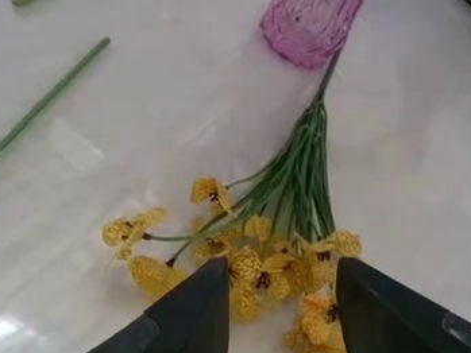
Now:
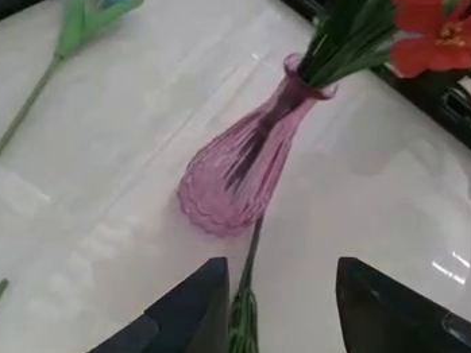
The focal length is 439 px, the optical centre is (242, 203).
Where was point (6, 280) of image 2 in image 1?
[113, 47]
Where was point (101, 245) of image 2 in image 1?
[194, 47]
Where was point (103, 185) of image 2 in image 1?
[198, 5]
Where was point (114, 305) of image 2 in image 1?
[201, 91]
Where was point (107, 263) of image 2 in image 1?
[198, 60]
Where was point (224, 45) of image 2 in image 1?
out of view
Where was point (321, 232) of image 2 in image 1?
[392, 95]
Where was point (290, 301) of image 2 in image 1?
[360, 136]
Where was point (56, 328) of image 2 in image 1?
[151, 92]
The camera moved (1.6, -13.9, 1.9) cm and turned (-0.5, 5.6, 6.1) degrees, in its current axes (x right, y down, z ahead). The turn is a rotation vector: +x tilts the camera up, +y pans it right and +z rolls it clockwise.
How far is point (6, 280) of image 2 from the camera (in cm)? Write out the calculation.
In image 1: (113, 47)
Lens distortion: small
Corrected for the turn = (113, 47) rotated by (0.5, -5.6, -6.1) degrees = (47, 54)
Disparity in y = 54 - 280 = -226 px
Pixels from centre = 54 - 203 = -149 px
Depth = (focal length * move down - pixels from centre * move ahead) / disparity = (439 * (-13.9) - (-149) * 1.9) / (-226) = (-6102.1 - (-283.1)) / (-226) = -5819 / (-226) = 25.7 cm
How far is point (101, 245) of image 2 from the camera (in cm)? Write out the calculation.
In image 1: (194, 47)
Lens distortion: small
Corrected for the turn = (194, 47) rotated by (0.5, -5.6, -6.1) degrees = (133, 48)
Disparity in y = 48 - 245 = -197 px
Pixels from centre = 48 - 203 = -155 px
Depth = (focal length * move down - pixels from centre * move ahead) / disparity = (439 * (-13.9) - (-155) * 1.9) / (-197) = (-6102.1 - (-294.5)) / (-197) = -5807.6 / (-197) = 29.5 cm
